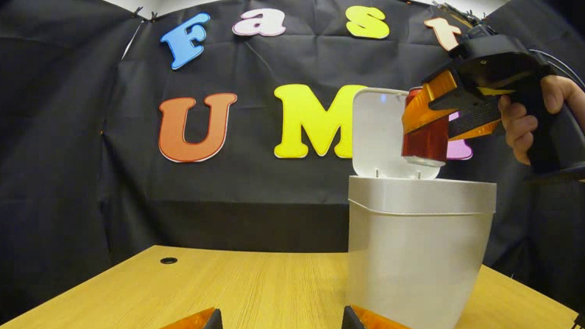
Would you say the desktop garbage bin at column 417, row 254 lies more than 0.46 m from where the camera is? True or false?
false
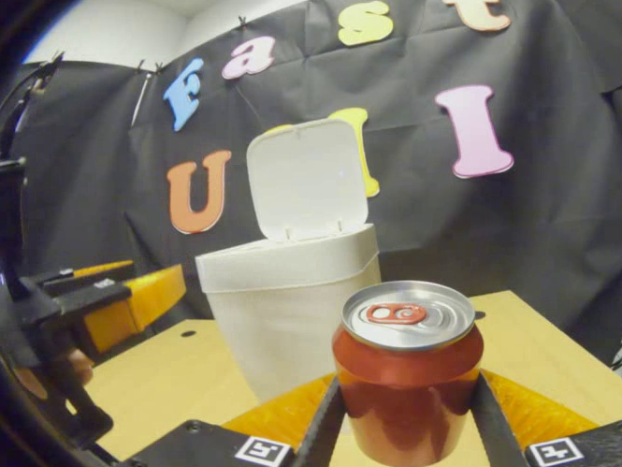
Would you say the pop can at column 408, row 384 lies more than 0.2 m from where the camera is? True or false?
false
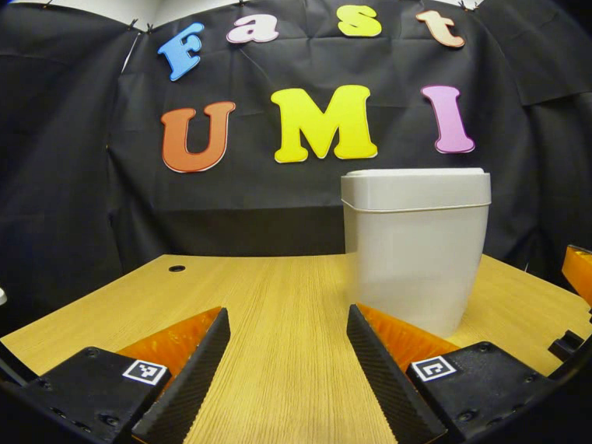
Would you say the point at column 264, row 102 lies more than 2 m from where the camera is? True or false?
false
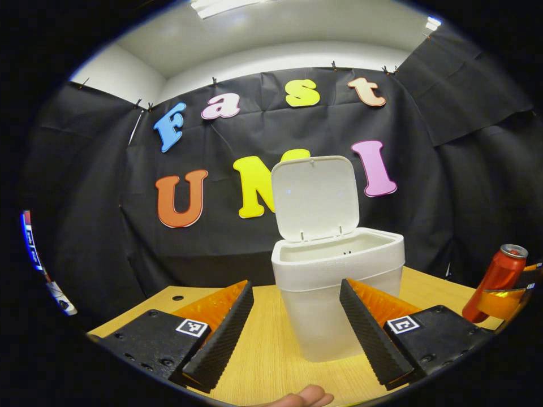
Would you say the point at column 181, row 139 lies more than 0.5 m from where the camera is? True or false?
true
